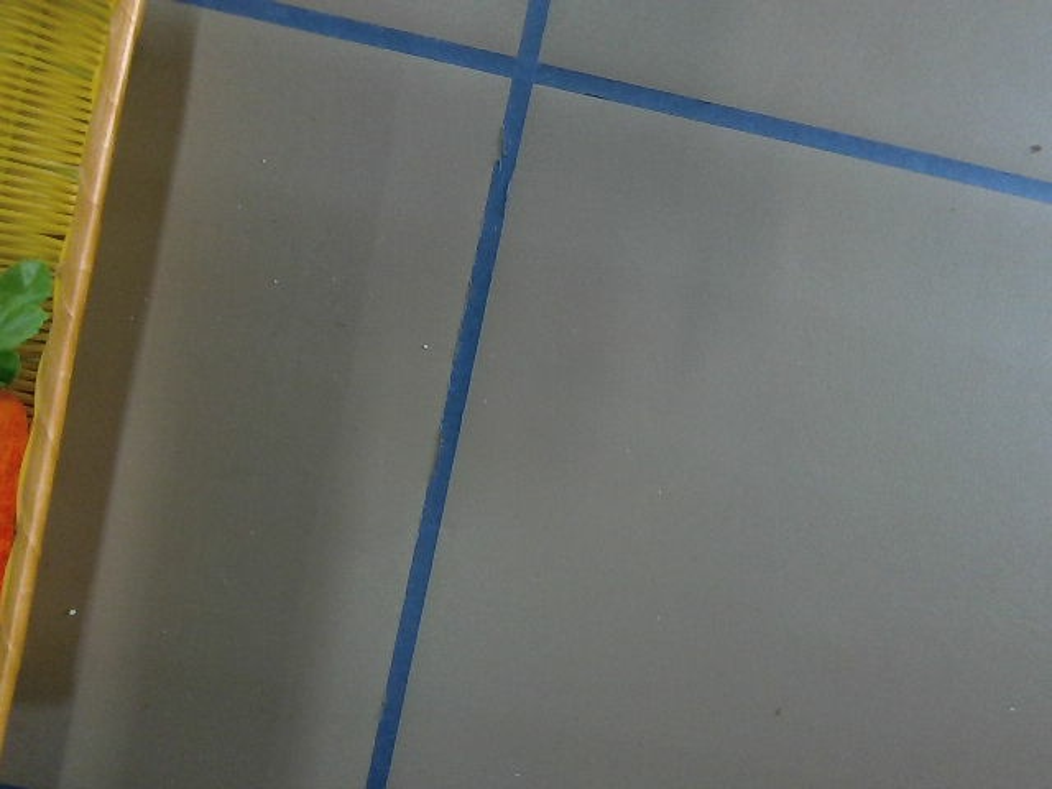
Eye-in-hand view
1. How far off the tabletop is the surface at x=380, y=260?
0.000 meters
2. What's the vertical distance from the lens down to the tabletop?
0.372 meters
